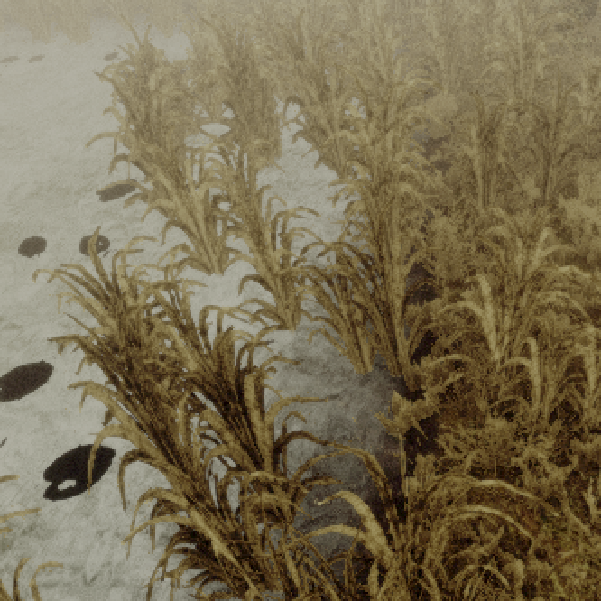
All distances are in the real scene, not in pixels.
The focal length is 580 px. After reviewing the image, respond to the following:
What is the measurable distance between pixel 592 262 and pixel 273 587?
3.83 m

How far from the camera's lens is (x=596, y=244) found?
17.1 feet

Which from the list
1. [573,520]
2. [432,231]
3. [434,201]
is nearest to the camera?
[573,520]

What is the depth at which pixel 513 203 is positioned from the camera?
5.92m

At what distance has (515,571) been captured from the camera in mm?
3589

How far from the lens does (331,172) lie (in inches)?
289

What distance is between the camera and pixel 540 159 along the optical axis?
563cm

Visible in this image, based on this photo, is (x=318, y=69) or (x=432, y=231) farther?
(x=318, y=69)

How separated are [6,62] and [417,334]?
11200 mm

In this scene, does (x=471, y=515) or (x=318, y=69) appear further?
(x=318, y=69)

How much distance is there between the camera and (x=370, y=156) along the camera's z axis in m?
5.34

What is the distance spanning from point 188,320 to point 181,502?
1.25 m

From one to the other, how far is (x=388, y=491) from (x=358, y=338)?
2.19 meters

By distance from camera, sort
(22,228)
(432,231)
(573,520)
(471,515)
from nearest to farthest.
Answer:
(471,515)
(573,520)
(432,231)
(22,228)

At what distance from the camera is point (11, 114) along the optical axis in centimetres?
1012

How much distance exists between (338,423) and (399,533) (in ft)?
6.30

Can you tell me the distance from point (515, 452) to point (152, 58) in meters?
5.98

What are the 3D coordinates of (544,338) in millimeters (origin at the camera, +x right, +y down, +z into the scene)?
(1541, 210, 3695)

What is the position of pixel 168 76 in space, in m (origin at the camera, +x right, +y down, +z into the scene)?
(-1.65, -2.82, 6.89)

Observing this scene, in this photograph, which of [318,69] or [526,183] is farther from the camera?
[318,69]

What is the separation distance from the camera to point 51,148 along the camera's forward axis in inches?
356

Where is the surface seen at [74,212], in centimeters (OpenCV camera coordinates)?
(-301, -123, 776)

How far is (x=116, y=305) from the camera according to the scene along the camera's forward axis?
421cm
